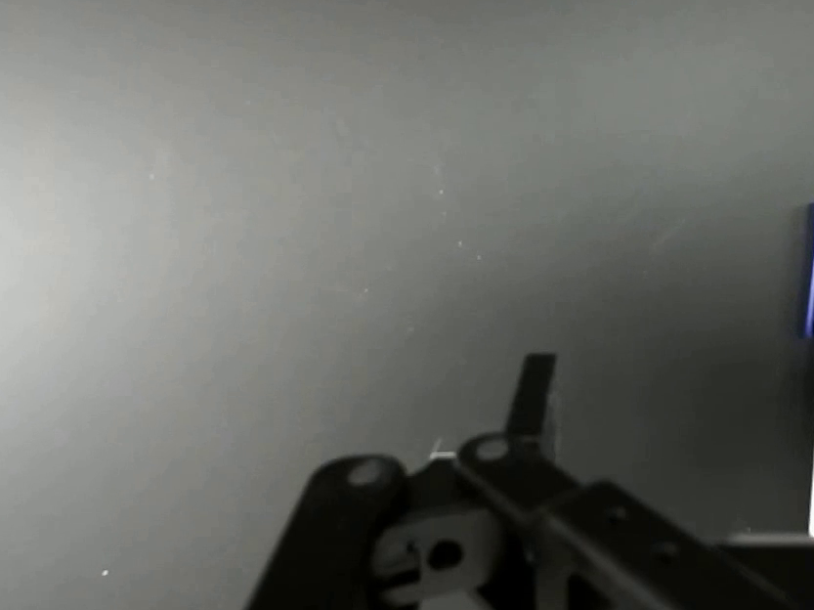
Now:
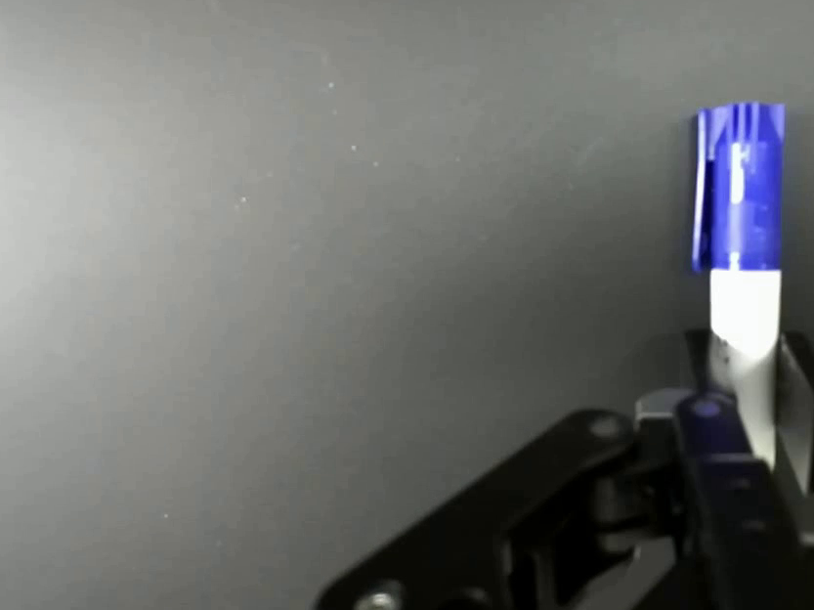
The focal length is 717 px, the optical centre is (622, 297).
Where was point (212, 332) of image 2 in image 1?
[334, 404]
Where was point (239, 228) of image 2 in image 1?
[359, 313]
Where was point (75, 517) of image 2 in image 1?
[211, 571]
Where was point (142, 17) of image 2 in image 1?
[278, 136]
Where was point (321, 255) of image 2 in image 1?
[429, 335]
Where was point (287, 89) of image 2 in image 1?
[401, 194]
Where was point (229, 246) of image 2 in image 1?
[349, 329]
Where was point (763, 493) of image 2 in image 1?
on the gripper
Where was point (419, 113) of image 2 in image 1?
[514, 211]
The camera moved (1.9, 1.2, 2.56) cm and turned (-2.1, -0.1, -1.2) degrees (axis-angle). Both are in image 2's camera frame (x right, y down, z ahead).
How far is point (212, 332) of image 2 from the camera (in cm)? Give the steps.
In image 1: (334, 404)
Lens distortion: small
Without the rotation = (334, 404) rotated by (2.1, 0.1, 1.2) degrees = (335, 371)
Shift in x = 335 - 212 = 123 px
Pixels from centre = 335 - 622 = -287 px
Depth = (focal length * move right - pixels from centre * move ahead) / shift = (717 * 1.9 - (-287) * 2.56) / 123 = (1362.3 - (-734.72)) / 123 = 2097.02 / 123 = 17.0 cm
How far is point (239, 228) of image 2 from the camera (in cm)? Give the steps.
In image 1: (359, 313)
Lens distortion: small
Without the rotation = (359, 313) rotated by (2.1, 0.1, 1.2) degrees = (360, 281)
Shift in x = 360 - 239 = 121 px
Pixels from centre = 360 - 622 = -262 px
Depth = (focal length * move right - pixels from centre * move ahead) / shift = (717 * 1.9 - (-262) * 2.56) / 121 = (1362.3 - (-670.72)) / 121 = 2033.02 / 121 = 16.8 cm
